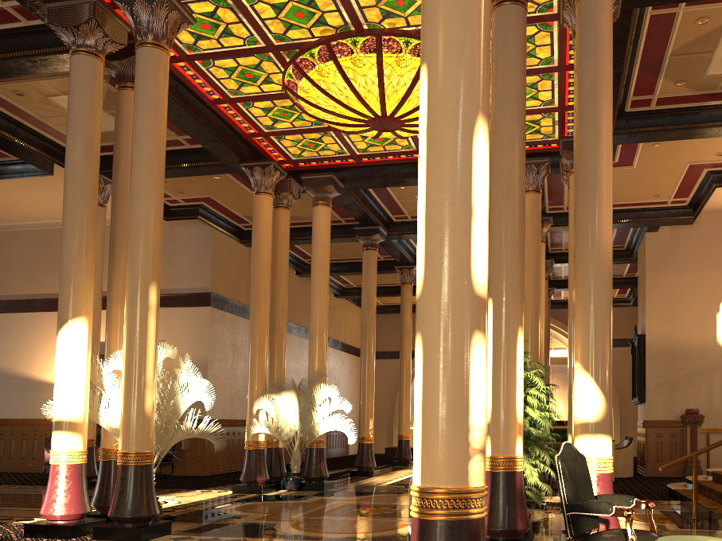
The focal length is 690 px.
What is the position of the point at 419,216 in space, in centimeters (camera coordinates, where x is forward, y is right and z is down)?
(345, 28, -26)

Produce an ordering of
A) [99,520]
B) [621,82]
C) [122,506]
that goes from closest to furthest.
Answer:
[122,506] → [99,520] → [621,82]

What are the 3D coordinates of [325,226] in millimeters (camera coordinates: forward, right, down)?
(13483, -658, -802)

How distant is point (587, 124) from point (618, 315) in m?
22.1

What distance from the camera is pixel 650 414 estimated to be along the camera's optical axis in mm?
15672

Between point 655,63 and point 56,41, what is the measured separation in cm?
787

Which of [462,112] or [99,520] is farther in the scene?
[99,520]

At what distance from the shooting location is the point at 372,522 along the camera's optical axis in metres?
8.21

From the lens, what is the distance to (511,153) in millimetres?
6860

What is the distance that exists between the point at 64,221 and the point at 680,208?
12.9 metres

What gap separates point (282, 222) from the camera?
1372cm

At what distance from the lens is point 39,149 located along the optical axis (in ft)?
42.9

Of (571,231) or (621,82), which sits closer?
(621,82)

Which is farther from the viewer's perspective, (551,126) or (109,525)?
(551,126)

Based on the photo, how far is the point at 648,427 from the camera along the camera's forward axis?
15.6 meters

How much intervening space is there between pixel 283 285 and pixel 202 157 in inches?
106

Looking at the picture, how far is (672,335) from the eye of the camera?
15943 millimetres

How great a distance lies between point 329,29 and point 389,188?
5.96 meters

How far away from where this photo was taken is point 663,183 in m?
14.3

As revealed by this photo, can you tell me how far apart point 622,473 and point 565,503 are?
11.6 m

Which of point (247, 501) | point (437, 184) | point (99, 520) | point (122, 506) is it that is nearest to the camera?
point (437, 184)

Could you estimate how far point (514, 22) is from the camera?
23.5ft

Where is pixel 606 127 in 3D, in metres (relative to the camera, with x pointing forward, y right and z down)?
(6.69, 2.31, -1.34)
